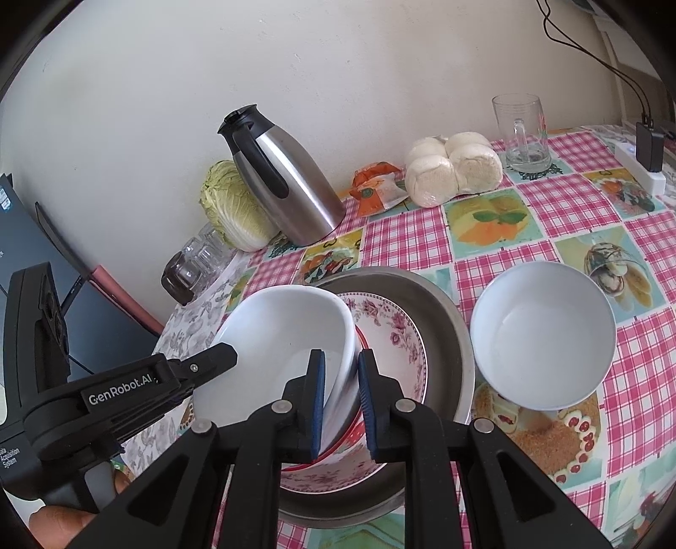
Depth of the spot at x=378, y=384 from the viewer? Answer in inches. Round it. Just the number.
4

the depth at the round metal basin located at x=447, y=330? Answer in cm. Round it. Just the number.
17

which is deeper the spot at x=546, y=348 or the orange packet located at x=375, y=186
orange packet located at x=375, y=186

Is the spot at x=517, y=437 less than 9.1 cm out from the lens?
no

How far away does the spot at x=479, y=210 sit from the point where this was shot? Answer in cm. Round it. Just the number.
30

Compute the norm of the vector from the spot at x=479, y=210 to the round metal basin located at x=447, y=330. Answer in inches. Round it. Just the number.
9

